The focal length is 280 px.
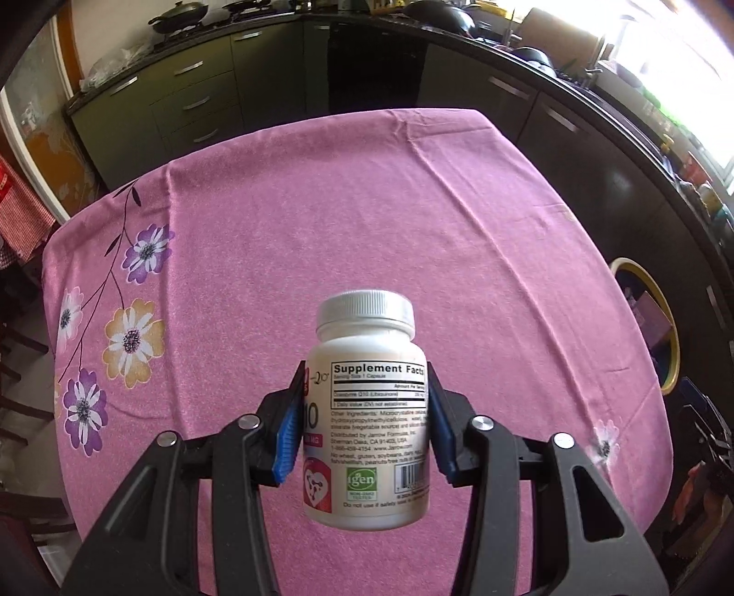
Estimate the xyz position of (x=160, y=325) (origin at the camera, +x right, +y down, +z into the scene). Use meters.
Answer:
(-0.152, 0.018, 0.170)

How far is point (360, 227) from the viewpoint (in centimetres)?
22.0

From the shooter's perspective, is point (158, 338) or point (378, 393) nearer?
point (378, 393)

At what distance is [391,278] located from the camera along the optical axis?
0.200 metres

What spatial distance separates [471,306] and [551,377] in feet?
0.278

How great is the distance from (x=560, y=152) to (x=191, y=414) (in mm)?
833

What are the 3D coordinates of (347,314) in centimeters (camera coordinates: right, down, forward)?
(-0.6, 0.5, 9.4)

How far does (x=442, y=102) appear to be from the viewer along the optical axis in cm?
71.6

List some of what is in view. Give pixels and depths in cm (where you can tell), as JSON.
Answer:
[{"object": "white supplement bottle", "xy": [367, 407], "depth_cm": 7.9}, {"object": "pink tablecloth", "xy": [320, 229], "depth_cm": 21.7}, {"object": "red checked cloth", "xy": [18, 211]}]

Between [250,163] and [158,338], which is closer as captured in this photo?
[158,338]

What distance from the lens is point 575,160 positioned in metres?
0.486

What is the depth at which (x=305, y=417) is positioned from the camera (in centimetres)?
8.7

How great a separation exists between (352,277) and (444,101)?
844 mm

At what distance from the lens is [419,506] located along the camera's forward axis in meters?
0.071

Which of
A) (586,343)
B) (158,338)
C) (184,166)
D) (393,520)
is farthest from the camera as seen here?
(184,166)

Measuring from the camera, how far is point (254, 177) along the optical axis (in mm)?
241

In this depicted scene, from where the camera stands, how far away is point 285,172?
0.810ft
